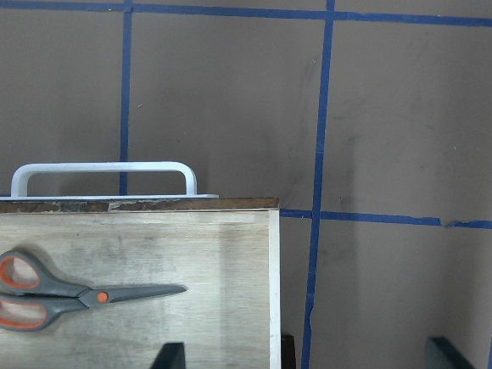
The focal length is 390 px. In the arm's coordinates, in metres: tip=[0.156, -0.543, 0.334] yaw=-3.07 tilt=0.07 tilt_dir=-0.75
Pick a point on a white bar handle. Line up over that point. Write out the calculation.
White bar handle: pixel (19, 181)
Going straight down, the gripper lands at: (295, 237)
Gap right in the picture ≈ -0.255 m
Gap up in the picture ≈ 0.072 m
Picture right, in the arm's axes = (cos(yaw), sin(yaw)) = (cos(-3.07), sin(-3.07)) = (-0.997, -0.072)
Picture up, in the arm's axes = (-sin(yaw), cos(yaw)) = (0.072, -0.997)
Move = gap right × picture right + gap up × picture up = -0.255 × (-0.997, -0.072) + 0.072 × (0.072, -0.997) = (0.259, -0.053) m
Goal = tip + move = (0.156, -0.543) + (0.259, -0.053) = (0.415, -0.596) m
Distance to move = √(0.259² + (-0.053)²) = 0.264 m
Already lined up (within 0.02 m)? 0.264 ≥ 0.02, so no
